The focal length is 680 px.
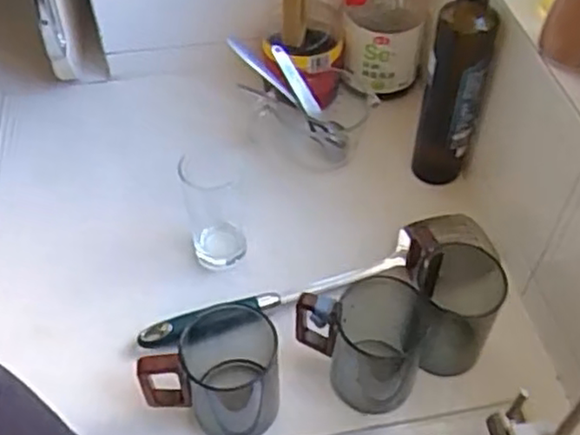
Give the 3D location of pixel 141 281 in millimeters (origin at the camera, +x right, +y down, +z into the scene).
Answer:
(-157, 68, 725)

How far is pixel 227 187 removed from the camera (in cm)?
79.8

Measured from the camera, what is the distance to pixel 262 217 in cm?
78.7

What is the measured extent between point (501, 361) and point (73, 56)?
1.963 feet

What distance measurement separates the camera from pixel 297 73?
794mm

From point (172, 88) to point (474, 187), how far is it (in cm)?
38.9

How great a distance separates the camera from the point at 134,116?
0.85 meters

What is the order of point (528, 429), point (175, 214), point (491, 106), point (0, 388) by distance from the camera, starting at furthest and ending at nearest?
point (175, 214)
point (491, 106)
point (528, 429)
point (0, 388)

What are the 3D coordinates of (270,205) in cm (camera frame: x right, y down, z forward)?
(-2.2, -1.5, 79.4)

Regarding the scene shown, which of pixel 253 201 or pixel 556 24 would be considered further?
pixel 253 201

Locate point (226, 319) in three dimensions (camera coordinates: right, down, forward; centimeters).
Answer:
(-6.0, 9.6, 64.3)

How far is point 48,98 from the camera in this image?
2.873 feet

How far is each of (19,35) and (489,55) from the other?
0.85 meters

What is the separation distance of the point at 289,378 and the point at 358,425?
82mm

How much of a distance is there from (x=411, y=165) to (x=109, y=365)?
0.39 meters

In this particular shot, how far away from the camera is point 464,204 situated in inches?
29.62

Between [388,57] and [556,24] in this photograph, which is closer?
[556,24]

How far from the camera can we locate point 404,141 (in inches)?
30.44

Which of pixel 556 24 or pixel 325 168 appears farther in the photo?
pixel 325 168

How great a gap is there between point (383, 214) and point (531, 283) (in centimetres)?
19.1

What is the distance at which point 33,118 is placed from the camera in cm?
86.8

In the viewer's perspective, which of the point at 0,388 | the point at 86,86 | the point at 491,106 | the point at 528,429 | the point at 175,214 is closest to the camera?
the point at 0,388

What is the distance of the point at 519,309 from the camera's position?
666 mm
